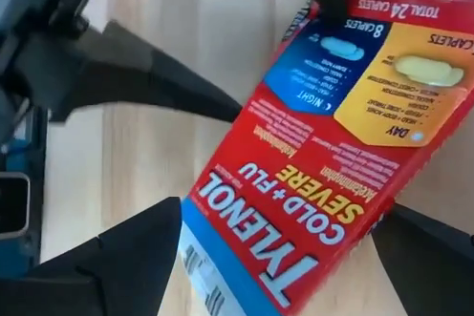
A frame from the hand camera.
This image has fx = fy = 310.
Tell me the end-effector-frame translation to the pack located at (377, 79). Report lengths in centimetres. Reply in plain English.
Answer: 2.8 centimetres to the right, 4.6 centimetres up and 0.5 centimetres forward, relative to the hand.
